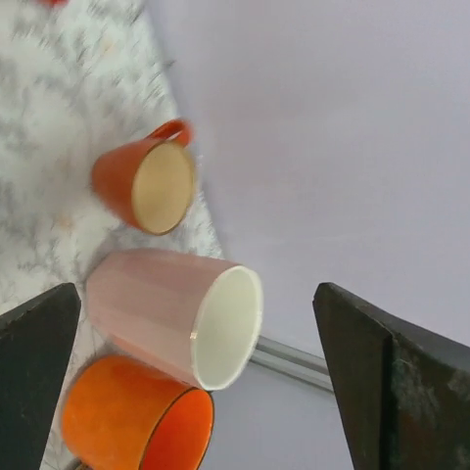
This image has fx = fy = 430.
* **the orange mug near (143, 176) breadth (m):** 0.07
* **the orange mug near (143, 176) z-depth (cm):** 27
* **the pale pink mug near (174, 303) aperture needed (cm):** 7
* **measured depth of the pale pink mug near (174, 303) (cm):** 25
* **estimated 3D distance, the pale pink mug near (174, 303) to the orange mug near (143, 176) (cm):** 8
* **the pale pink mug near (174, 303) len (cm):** 13
